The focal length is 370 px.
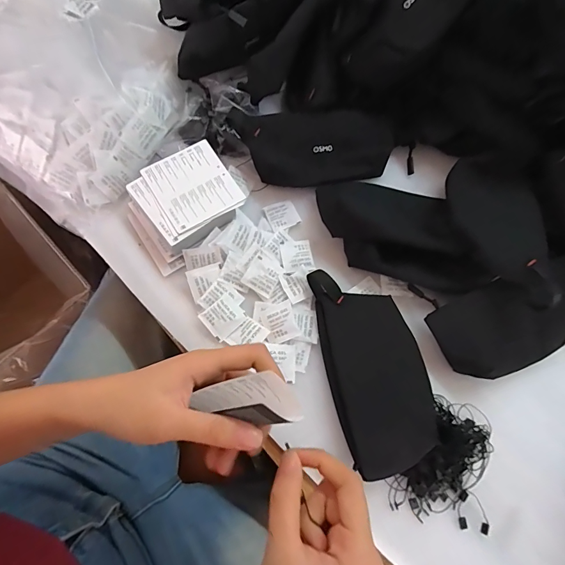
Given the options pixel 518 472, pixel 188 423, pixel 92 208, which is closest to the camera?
pixel 188 423

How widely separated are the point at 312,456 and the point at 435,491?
0.210m

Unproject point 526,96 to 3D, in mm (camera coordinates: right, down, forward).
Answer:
(289, -220, 435)

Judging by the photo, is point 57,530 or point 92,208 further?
point 92,208

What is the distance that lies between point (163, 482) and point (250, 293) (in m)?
0.248

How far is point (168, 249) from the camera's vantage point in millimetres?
445

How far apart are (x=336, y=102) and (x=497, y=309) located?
1.060 feet

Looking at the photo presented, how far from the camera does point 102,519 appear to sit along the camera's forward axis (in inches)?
14.06

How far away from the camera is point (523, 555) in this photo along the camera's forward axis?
1.195 feet

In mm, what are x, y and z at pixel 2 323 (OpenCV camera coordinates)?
(-806, 119, 1058)

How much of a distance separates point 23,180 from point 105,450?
13.72 inches

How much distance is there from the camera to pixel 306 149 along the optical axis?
1.578 ft

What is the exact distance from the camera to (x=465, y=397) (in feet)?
1.322

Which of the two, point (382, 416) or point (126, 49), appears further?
point (126, 49)

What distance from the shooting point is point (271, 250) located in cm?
44.7

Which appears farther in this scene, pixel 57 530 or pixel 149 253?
pixel 149 253

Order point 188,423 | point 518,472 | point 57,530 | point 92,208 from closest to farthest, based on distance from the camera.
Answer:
point 188,423 < point 57,530 < point 518,472 < point 92,208

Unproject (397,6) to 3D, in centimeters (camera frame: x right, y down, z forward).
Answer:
(13.4, -32.2, 43.0)

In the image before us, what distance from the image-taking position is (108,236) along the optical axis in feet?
1.481

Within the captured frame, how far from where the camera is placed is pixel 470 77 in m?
0.468

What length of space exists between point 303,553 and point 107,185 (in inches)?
17.05

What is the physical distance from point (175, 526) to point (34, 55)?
1.881 feet

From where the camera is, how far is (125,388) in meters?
0.249
